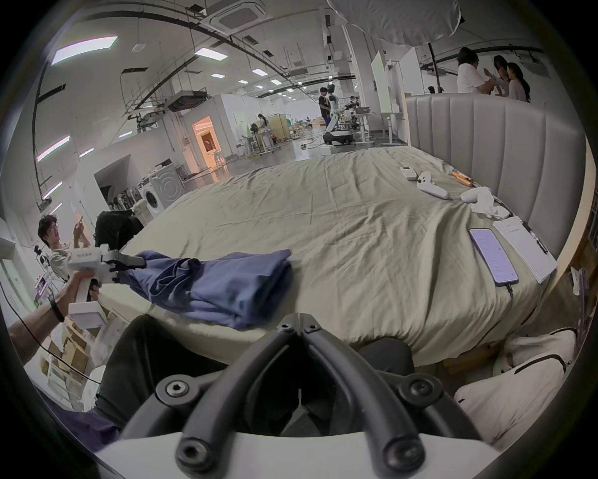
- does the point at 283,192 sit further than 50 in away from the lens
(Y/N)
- N
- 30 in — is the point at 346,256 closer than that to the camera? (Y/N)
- Y
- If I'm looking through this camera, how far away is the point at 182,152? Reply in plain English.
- Along the camera's viewing axis, the point at 182,152 is 232.5 in out.
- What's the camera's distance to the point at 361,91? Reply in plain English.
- The point at 361,91 has a depth from the camera of 152.3 in.
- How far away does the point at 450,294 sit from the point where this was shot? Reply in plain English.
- The point at 450,294 has a depth from the camera of 8.2 in.
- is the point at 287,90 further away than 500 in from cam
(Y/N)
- N
